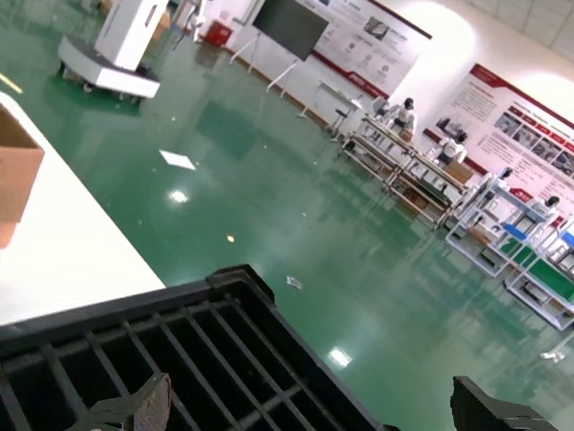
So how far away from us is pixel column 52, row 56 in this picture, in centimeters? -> ~315.6 centimeters
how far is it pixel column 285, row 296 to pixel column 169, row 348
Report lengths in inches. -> ~73.8 inches
